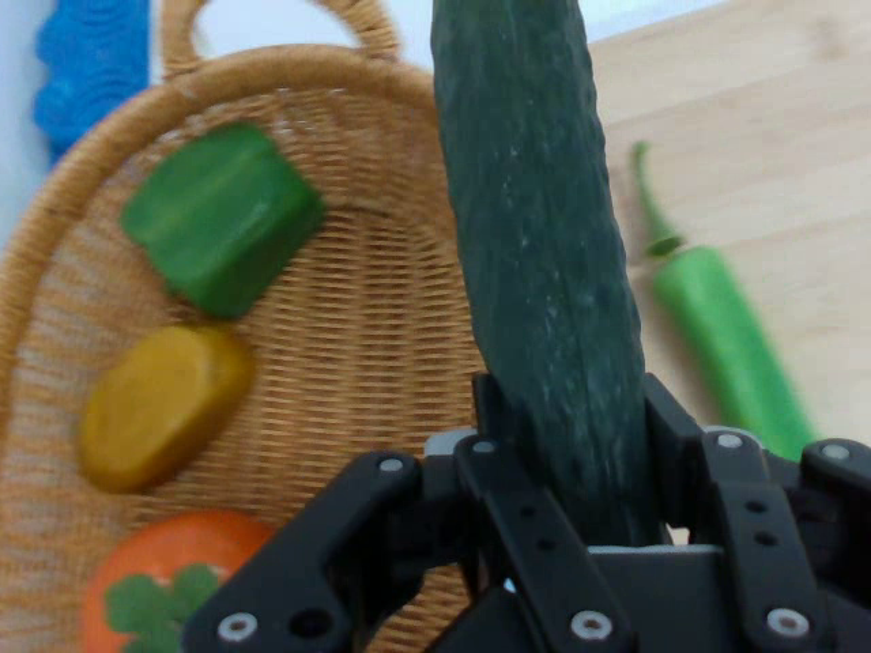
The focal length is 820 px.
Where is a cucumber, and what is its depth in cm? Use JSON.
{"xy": [543, 271], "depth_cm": 16.1}
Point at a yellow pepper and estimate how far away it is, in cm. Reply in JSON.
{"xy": [161, 403], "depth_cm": 34.6}
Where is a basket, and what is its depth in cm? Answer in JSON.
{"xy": [339, 366], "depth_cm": 38.5}
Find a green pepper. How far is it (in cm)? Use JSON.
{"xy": [218, 233], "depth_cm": 34.5}
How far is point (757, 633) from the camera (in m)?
0.091
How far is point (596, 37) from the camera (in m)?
0.400
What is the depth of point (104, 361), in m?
0.399
